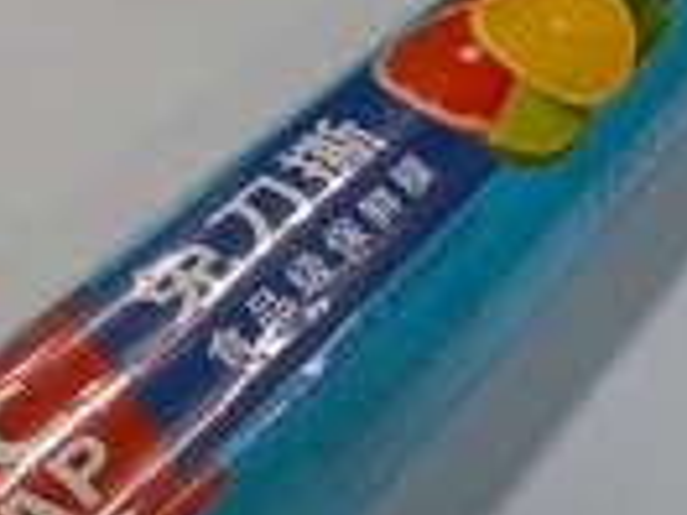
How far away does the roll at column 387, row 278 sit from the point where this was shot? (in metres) Along the camera's viewing axis, the roll at column 387, row 278 is 0.175 m out.
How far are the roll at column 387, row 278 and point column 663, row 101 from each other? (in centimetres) The 3D distance between the roll at column 387, row 278 and point column 663, row 101 comes to 7.6 cm.
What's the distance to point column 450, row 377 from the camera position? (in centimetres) Seen from the camera, point column 450, row 377 lies at a depth of 18.4 cm.
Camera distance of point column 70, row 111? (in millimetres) From the lens, point column 70, row 111 is about 294 mm away.
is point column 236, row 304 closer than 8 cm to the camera No
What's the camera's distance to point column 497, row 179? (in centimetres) From the lens, point column 497, row 179 is about 18.9 cm away.
